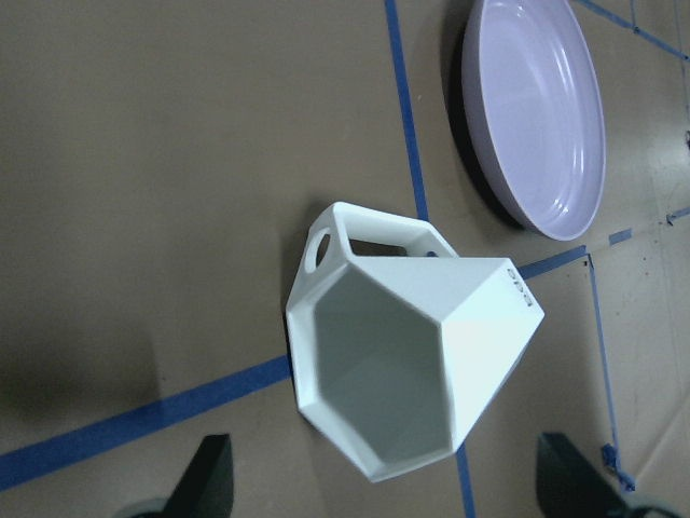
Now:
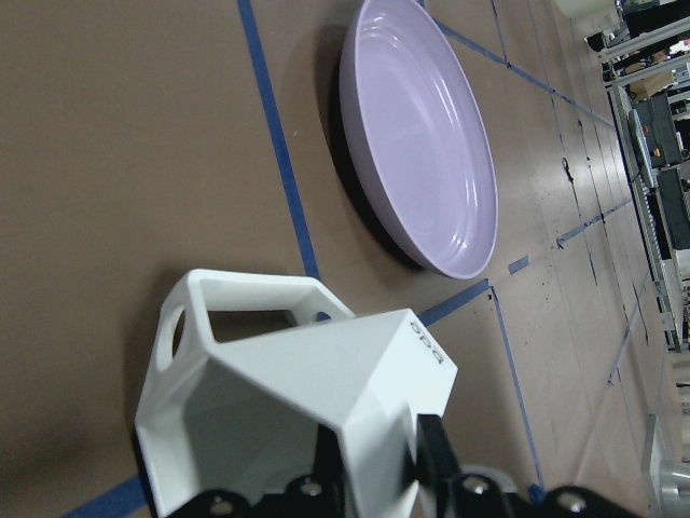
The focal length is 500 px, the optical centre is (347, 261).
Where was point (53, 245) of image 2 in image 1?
[242, 176]
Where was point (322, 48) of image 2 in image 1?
[450, 17]
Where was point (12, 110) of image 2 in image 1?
[220, 73]
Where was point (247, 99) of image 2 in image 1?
[382, 65]
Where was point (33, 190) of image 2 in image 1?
[231, 134]
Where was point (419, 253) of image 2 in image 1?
[521, 212]
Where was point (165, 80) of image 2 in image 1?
[322, 49]
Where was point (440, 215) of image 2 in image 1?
[544, 179]
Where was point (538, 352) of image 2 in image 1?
[630, 324]
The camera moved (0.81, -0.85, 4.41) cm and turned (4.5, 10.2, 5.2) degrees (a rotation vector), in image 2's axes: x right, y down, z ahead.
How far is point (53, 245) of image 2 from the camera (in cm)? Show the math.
In image 1: (242, 176)
Lens distortion: small
Without the rotation = (242, 176) rotated by (-4.5, -10.2, -5.2) degrees = (140, 227)
Parallax in x = 140 - 53 = 87 px
Pixels from centre = 140 - 347 = -207 px
Depth = (focal length × move right - pixels from centre × move ahead) / parallax = (500 × 0.81 - (-207) × 4.41) / 87 = (405 - (-912.87)) / 87 = 1317.87 / 87 = 15.1 cm
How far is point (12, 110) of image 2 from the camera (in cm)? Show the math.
In image 1: (220, 73)
Lens distortion: small
Without the rotation = (220, 73) rotated by (-4.5, -10.2, -5.2) degrees = (109, 123)
Parallax in x = 109 - 12 = 97 px
Pixels from centre = 109 - 347 = -238 px
Depth = (focal length × move right - pixels from centre × move ahead) / parallax = (500 × 0.81 - (-238) × 4.41) / 97 = (405 - (-1049.58)) / 97 = 1454.58 / 97 = 15.0 cm
